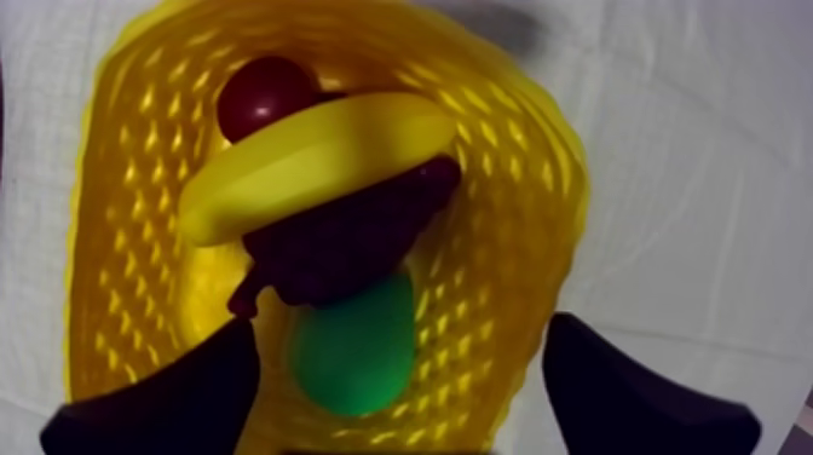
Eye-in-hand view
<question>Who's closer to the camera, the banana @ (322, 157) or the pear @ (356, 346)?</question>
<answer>The banana</answer>
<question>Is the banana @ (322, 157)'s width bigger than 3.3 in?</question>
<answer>No</answer>
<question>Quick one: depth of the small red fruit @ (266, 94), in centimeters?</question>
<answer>18.5 cm</answer>
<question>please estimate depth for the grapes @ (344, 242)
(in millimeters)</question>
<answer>200 mm</answer>
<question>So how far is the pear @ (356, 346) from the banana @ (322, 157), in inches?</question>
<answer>3.6 in</answer>
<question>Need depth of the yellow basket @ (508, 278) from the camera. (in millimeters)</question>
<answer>202 mm</answer>
